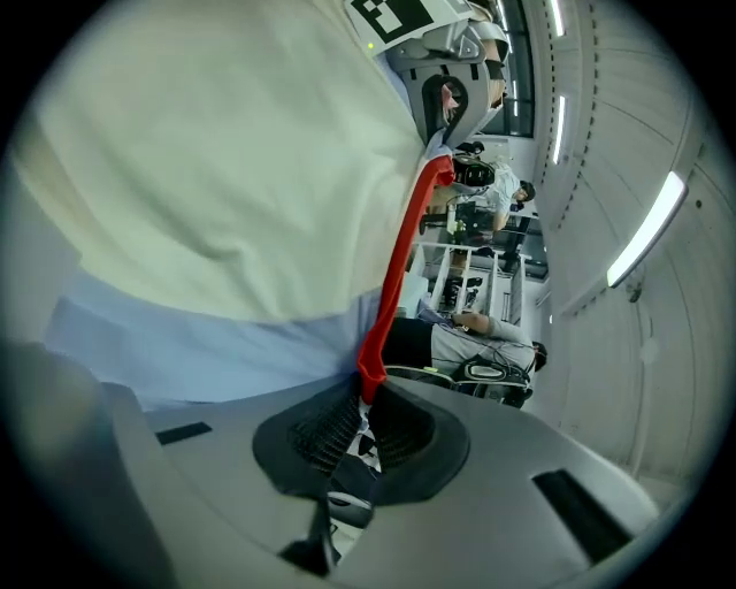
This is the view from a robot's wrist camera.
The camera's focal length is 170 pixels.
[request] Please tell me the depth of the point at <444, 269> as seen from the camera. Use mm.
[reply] 2730 mm.
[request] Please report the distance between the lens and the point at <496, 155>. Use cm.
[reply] 288.7 cm.
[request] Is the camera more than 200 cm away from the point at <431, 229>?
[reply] Yes.
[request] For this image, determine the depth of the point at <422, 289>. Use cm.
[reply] 153.5 cm.
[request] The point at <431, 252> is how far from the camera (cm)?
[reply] 327.2 cm.
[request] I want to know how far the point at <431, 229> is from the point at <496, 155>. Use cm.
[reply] 252.1 cm.
